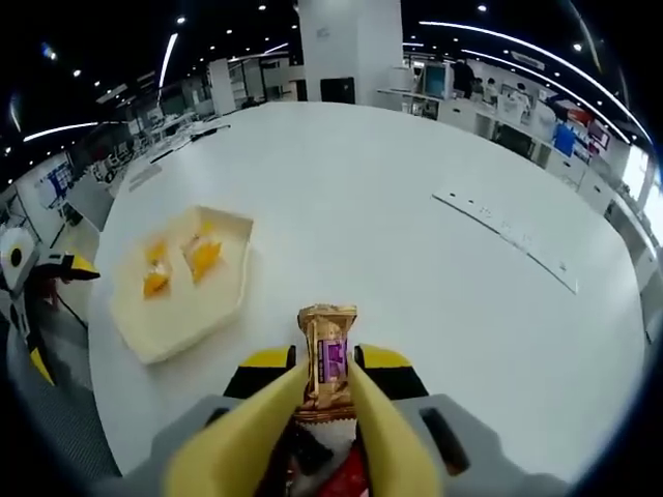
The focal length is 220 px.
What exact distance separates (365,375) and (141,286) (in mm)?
297

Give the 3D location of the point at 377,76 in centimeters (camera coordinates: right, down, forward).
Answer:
(63.7, -224.2, 207.7)

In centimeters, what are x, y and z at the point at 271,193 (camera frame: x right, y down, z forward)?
(-9.2, -9.6, 34.4)

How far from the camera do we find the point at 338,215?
0.29 m

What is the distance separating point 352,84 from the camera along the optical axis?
2.07 m

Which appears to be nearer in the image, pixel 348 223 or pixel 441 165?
pixel 348 223

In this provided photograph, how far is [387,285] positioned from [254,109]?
1.55 meters

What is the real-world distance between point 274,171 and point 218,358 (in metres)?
0.35

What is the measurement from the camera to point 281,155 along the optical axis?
1.515 ft

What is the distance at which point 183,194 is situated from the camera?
0.39m

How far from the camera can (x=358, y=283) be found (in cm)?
21.3

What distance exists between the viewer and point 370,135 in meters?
0.54

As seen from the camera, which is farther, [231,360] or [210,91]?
[210,91]

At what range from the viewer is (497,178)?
0.36 m

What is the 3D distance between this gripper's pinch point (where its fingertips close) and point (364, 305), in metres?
0.07

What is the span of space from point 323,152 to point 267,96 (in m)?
6.37

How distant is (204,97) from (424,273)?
22.017 feet

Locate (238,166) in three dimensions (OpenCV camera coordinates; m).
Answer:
(-0.206, -0.197, 0.449)

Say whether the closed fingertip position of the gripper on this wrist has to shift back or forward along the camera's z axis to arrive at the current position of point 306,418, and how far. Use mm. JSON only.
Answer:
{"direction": "back", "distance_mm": 43}

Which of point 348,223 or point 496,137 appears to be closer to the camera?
point 348,223

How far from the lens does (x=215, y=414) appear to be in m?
0.05

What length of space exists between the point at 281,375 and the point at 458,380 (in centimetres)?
15.1

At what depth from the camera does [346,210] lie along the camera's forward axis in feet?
0.97

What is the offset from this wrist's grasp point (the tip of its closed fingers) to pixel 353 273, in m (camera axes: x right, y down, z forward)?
(0.015, -0.032, 0.094)

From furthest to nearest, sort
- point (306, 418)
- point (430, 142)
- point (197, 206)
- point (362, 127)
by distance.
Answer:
point (362, 127)
point (430, 142)
point (197, 206)
point (306, 418)

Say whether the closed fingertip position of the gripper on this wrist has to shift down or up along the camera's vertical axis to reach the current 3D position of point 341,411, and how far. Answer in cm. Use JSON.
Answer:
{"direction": "down", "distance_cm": 2.5}

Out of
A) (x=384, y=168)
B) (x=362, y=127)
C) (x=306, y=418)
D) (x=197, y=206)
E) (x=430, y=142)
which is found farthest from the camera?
(x=362, y=127)
